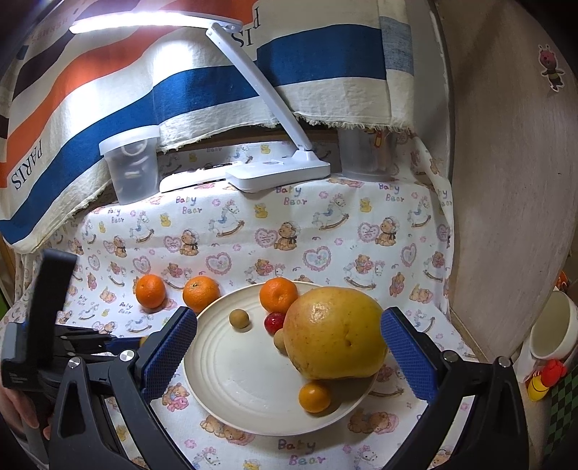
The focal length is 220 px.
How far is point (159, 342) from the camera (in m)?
0.072
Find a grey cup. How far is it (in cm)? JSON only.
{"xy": [367, 156], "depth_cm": 25.9}
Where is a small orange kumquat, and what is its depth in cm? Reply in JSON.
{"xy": [314, 397], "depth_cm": 14.2}
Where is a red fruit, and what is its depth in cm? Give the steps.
Pixel: (274, 323)
Edge pixels: (270, 335), (276, 312)
Size in pixels = sqrt((276 - 270)^2 + (335 - 312)^2) = 24 px
Actual size: about 2.6 cm
Distance from the camera = focal length * actual size / size in pixels = 220 * 2.6 / 24 = 23.8 cm
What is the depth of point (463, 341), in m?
0.193
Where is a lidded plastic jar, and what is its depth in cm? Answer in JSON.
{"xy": [133, 165], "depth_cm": 24.4}
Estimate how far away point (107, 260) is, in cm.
28.7
